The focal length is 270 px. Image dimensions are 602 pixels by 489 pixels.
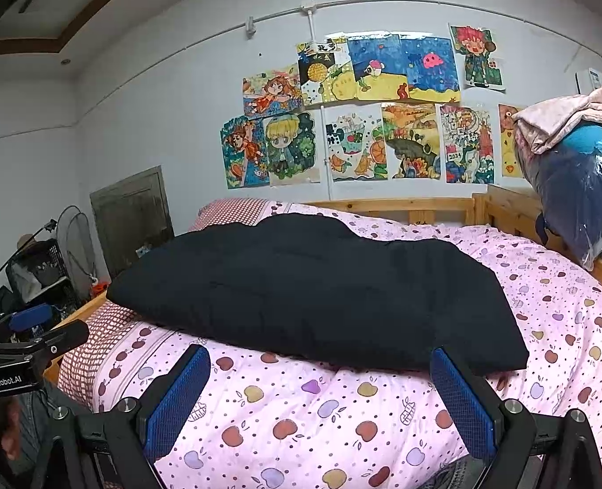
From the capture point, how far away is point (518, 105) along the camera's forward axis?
889 mm

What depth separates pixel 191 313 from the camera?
270 mm

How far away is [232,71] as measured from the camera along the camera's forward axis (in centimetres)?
122.3

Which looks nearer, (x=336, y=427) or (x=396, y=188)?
(x=336, y=427)

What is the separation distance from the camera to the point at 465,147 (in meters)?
1.049

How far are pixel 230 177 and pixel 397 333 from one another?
1353 mm

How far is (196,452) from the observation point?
163mm

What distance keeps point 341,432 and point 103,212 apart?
2.343 m

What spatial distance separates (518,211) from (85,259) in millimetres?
2829

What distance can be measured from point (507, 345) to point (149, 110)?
6.451 ft

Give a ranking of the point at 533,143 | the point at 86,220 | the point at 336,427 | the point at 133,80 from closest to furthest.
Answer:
the point at 336,427
the point at 533,143
the point at 133,80
the point at 86,220

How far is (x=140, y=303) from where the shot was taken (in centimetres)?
29.3

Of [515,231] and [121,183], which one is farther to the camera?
[121,183]

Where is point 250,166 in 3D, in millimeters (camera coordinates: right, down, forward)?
(-264, -403, 1360)

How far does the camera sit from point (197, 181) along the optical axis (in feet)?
4.828

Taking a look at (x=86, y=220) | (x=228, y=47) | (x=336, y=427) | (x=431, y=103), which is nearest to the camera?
(x=336, y=427)

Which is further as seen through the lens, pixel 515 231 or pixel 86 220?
pixel 86 220

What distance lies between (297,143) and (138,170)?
1.120 metres

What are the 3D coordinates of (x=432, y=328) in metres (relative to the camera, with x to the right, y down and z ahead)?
(0.115, 0.072, 0.211)

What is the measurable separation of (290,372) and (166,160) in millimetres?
1634

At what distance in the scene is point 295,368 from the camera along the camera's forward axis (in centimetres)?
24.8

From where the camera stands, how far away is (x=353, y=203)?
3.992 ft

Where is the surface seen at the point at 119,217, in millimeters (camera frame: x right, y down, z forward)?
(-1385, -240, 1746)
